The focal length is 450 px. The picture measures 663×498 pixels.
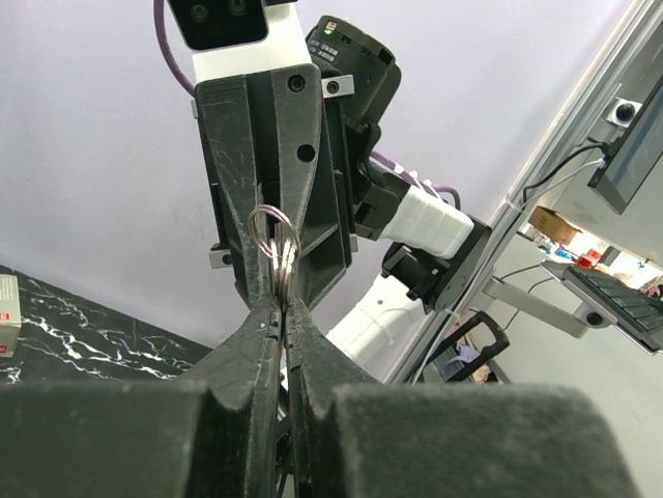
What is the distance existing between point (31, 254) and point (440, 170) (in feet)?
2.355

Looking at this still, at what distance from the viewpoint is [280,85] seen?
0.198 m

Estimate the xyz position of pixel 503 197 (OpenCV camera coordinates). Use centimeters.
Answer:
(28.8, -8.6, 78.2)

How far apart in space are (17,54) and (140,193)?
0.270 meters

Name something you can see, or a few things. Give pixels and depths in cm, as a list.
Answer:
- key [280,272]: 16.1 cm

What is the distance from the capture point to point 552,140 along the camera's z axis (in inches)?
28.68

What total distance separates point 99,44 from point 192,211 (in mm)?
284

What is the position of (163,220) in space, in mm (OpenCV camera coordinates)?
(-285, -48, 734)

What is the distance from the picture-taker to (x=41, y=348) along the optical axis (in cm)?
59.8

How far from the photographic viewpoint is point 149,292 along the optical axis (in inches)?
30.54

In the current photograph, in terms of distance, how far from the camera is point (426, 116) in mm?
725

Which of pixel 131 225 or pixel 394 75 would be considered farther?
pixel 131 225

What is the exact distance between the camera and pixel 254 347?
0.096m

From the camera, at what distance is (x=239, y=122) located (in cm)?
19.6

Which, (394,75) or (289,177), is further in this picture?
(394,75)

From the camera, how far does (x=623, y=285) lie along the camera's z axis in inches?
30.23

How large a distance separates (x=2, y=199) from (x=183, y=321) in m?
0.368
